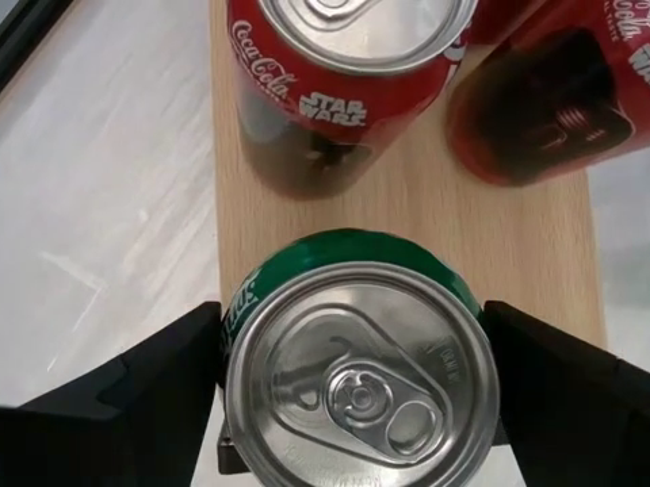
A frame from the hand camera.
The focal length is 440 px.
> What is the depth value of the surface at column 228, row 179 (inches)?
Around 8.4 inches
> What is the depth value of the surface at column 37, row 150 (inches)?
Around 13.1 inches
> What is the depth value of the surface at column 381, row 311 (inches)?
Around 3.4 inches
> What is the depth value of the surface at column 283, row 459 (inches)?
Around 3.2 inches
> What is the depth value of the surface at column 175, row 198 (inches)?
Around 13.7 inches
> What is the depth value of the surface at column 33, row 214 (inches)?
Around 13.0 inches
